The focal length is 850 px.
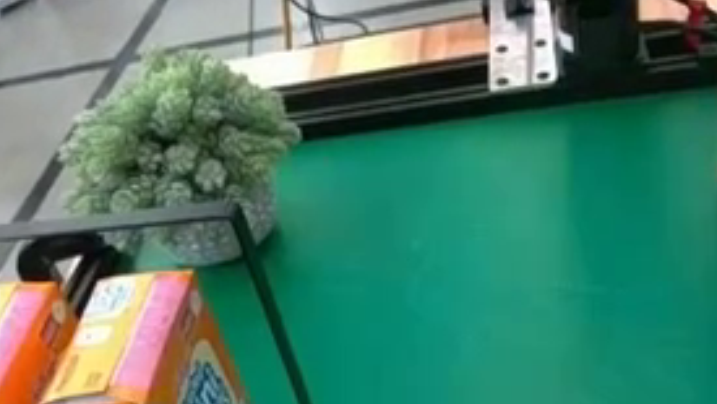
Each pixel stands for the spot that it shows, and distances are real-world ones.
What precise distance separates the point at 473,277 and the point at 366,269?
0.070 m

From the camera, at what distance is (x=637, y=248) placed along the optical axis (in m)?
0.513

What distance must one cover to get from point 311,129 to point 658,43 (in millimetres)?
270

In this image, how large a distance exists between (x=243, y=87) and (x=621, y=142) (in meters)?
0.261

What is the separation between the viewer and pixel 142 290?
12.06 inches

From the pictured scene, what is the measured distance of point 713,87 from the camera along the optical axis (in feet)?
2.072

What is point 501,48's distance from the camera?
715 millimetres

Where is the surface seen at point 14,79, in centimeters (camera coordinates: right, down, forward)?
(-133.2, -47.1, 322.8)

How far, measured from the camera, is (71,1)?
147.34 inches

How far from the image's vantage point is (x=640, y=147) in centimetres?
59.3

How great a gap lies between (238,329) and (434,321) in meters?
0.125

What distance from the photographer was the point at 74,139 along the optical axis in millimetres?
540

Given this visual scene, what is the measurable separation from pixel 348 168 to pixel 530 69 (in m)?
0.161

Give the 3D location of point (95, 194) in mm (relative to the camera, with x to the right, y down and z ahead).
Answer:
(-169, -5, 531)

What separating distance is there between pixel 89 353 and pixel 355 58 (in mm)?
540

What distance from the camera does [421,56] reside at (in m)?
0.761

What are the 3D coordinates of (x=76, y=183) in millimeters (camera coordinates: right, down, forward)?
(-182, -12, 536)

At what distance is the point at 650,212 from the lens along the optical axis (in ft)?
1.769
